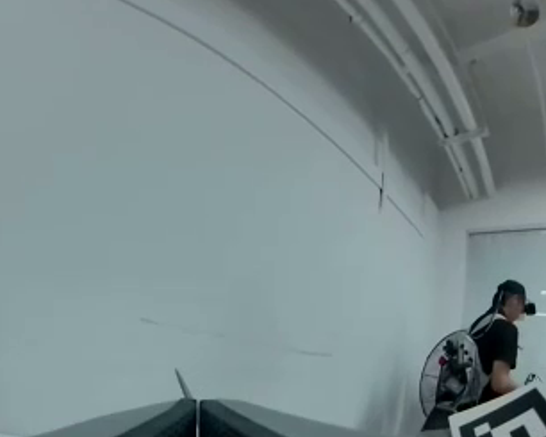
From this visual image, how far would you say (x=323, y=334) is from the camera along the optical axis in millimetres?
1243

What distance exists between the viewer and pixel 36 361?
0.455 m

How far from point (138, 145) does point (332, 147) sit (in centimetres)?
105.4

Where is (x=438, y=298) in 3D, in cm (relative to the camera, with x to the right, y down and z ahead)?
(158.5, 68.4, 241.5)

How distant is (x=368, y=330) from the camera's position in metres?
1.536

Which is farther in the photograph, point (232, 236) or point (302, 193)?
point (302, 193)

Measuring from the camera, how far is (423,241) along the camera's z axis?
2350 millimetres

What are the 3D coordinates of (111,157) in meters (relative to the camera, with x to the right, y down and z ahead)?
(-0.468, -0.201, 0.715)

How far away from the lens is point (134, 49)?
32.64 inches

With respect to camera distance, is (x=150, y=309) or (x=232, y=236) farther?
(x=232, y=236)

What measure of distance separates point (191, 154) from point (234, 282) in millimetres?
479

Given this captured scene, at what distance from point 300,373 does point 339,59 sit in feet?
6.459

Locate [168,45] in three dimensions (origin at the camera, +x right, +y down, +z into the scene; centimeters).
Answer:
(-35.7, -68.4, 92.9)

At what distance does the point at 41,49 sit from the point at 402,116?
2665 millimetres

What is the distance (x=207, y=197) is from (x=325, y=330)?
85.2 cm

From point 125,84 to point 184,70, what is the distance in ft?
0.831

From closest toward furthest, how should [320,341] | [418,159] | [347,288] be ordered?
[320,341] < [347,288] < [418,159]

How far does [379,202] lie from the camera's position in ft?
5.914

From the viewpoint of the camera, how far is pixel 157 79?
871mm

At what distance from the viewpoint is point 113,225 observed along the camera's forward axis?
2.239ft

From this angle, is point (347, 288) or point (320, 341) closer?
point (320, 341)

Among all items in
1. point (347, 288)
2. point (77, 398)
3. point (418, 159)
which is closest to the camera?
point (77, 398)

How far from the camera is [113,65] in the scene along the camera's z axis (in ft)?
2.511
